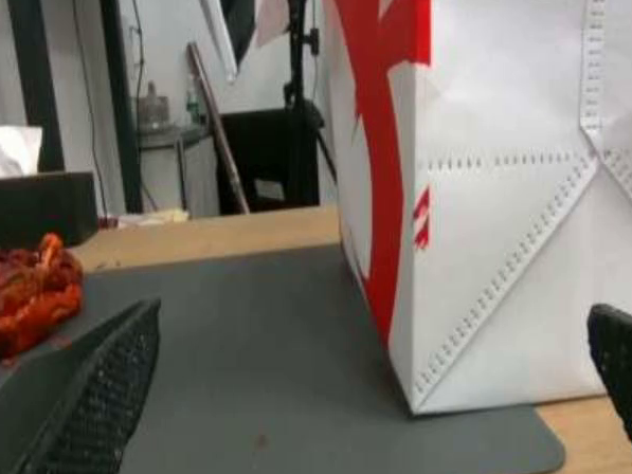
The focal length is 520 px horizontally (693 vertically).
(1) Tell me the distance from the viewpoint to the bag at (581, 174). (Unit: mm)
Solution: 241
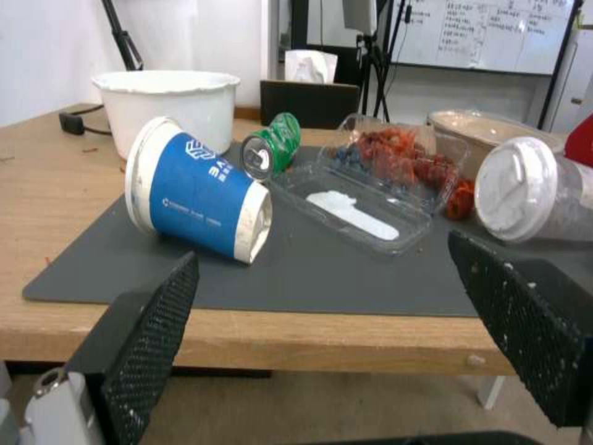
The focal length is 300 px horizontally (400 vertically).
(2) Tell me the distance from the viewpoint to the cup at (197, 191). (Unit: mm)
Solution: 262
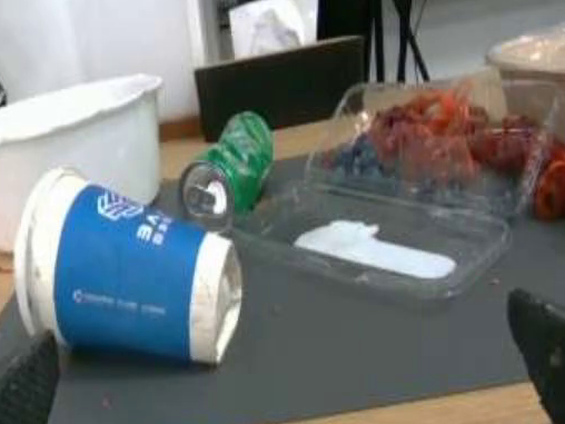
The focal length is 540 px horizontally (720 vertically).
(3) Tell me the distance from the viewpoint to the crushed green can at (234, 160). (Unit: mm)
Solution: 476
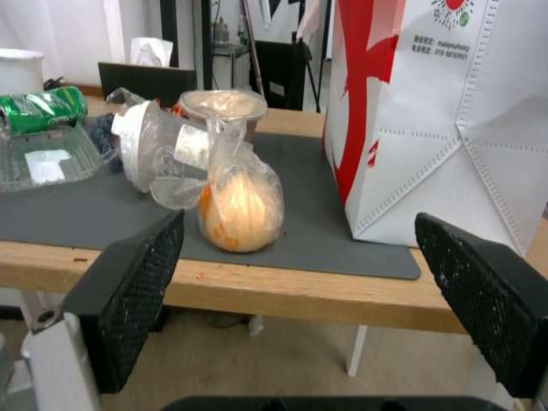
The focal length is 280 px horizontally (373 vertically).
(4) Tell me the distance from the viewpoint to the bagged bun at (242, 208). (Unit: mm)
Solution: 273
